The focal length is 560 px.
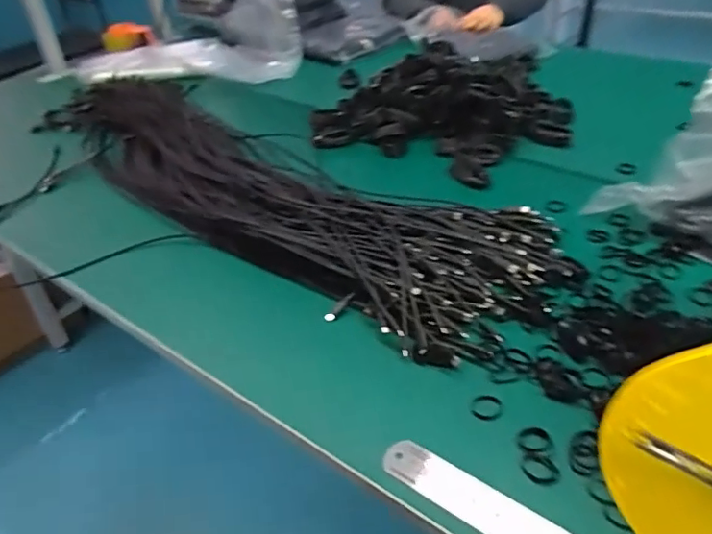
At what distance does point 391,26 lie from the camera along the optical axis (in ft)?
5.153

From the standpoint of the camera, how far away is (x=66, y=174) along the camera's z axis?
0.971 meters

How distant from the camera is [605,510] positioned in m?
0.437

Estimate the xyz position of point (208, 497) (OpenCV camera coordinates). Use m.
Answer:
(-0.444, 0.695, 1.694)

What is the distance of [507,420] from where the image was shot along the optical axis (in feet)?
1.683

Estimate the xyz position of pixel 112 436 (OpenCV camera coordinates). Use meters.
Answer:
(-0.748, 0.522, 1.726)

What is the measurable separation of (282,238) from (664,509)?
0.498m

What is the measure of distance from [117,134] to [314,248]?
1.983 ft

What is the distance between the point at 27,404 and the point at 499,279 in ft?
5.458

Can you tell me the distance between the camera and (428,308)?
60.7cm

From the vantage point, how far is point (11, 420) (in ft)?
5.701

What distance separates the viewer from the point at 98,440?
1725 mm

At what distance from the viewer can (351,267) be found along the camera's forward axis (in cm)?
64.7

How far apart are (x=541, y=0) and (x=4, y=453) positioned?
217.0 centimetres

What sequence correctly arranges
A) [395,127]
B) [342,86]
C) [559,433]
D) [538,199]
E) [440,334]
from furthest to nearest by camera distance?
[342,86]
[395,127]
[538,199]
[440,334]
[559,433]

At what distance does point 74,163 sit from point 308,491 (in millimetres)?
1144

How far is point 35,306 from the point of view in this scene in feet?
5.460

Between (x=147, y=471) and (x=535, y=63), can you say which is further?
(x=147, y=471)

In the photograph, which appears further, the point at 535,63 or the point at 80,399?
the point at 80,399

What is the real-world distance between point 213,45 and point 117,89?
1.392 feet

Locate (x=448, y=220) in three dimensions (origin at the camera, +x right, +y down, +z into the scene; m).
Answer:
(0.119, -0.060, 0.721)

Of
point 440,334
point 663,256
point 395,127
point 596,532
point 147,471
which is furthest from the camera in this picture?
point 147,471

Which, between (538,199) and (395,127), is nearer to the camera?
(538,199)
